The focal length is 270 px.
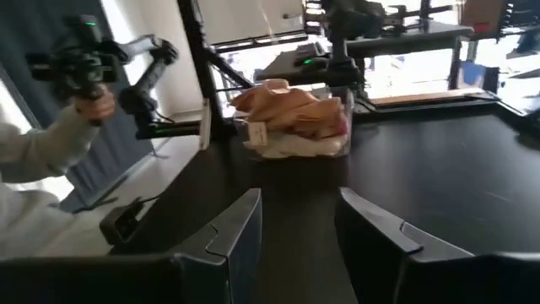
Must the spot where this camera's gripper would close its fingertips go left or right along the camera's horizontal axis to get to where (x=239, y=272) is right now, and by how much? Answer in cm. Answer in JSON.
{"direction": "left", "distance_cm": 1.9}

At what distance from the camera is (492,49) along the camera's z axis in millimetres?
2652

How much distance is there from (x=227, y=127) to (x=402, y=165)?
0.47m

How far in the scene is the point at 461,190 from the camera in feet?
1.43

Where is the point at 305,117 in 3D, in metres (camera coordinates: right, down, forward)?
(0.060, -0.067, 0.525)

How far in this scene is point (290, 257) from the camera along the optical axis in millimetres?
368

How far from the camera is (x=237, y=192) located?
1.716 feet

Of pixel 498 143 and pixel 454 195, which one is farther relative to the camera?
pixel 498 143

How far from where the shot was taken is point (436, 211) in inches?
15.80

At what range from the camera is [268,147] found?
0.59 m

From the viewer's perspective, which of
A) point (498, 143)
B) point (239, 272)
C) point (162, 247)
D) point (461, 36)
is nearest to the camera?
point (239, 272)

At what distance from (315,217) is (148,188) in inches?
84.37

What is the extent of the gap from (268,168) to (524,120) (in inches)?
21.28

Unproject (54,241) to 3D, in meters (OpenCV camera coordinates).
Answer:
(-0.463, 0.187, 0.571)

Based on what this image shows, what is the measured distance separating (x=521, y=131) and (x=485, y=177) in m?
0.21

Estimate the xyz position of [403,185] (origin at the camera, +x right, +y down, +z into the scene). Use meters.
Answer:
(0.221, 0.055, 0.467)

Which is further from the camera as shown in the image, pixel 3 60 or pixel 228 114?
pixel 3 60

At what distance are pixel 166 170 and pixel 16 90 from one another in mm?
1160

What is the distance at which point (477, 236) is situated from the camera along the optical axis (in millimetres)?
353

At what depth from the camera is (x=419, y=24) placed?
1004 millimetres

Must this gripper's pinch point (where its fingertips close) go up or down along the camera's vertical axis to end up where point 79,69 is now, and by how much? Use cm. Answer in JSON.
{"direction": "up", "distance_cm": 16.5}

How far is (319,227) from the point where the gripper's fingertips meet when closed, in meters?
0.32

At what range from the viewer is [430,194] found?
437 millimetres

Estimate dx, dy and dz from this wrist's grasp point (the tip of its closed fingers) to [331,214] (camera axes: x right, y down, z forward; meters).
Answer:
(0.079, 0.077, 0.322)

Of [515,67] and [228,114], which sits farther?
[515,67]

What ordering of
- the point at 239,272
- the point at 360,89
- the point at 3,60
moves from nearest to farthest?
the point at 239,272, the point at 360,89, the point at 3,60

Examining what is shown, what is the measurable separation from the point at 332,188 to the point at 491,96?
53.0 cm
